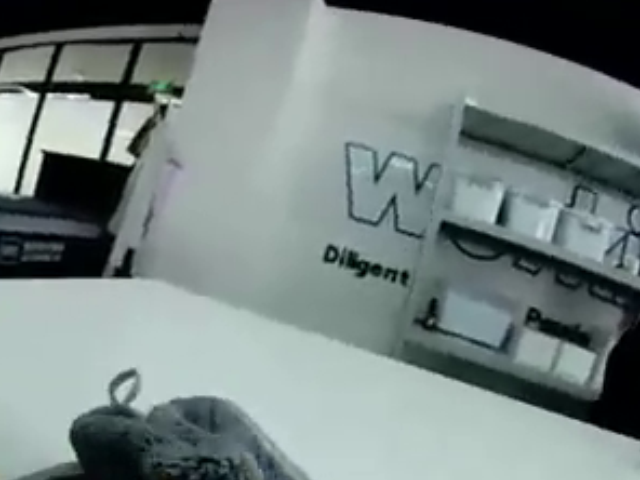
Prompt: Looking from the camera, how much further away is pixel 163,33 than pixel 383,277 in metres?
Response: 0.87 meters

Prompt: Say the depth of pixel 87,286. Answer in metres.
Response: 0.82 meters

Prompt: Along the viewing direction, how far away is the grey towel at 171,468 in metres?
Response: 0.10 meters

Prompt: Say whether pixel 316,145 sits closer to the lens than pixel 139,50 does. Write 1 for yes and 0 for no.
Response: 1

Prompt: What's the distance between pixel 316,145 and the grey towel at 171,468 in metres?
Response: 2.78 meters

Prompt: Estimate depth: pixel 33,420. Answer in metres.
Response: 0.29 meters

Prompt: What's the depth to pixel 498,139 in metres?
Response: 2.45 meters

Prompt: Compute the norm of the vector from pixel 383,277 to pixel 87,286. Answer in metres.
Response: 2.07 meters

